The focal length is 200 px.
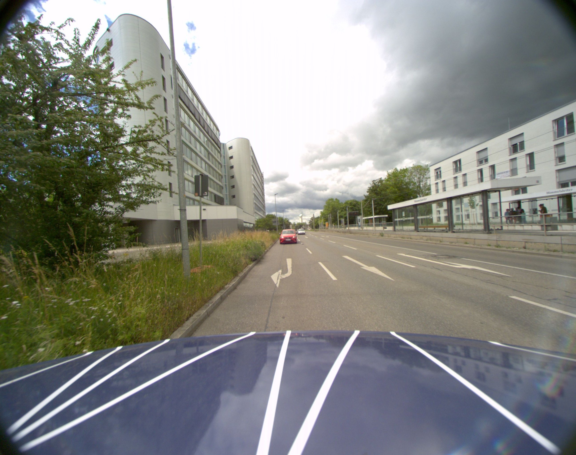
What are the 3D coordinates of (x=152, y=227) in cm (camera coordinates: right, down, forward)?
(-1906, -26, 2815)

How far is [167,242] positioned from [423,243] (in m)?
28.6

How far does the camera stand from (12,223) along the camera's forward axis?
161 inches

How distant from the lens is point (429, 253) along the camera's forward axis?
9960 mm

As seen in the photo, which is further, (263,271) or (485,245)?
(485,245)

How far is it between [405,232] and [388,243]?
411 cm

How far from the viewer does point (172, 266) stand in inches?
252

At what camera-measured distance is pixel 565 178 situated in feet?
77.8

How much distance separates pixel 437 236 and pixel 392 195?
4289 centimetres

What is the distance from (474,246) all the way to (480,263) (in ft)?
16.4

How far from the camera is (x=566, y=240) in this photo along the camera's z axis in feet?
25.1

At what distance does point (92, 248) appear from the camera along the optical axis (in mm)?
4755

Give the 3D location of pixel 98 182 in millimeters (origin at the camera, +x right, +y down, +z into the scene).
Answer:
(-4620, -1155, 4900)

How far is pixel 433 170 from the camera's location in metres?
44.8

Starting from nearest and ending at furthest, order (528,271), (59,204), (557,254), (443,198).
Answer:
(59,204) → (528,271) → (557,254) → (443,198)

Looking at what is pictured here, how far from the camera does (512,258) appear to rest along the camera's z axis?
313 inches

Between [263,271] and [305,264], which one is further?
[305,264]

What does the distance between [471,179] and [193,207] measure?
48.1 m

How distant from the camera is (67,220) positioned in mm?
4508

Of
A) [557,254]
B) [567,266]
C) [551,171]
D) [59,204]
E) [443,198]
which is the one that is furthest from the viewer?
[551,171]

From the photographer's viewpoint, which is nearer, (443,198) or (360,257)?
(360,257)

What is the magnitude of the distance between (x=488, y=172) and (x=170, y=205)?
50.5 meters

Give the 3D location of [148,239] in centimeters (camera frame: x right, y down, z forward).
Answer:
(-1942, 132, 2800)
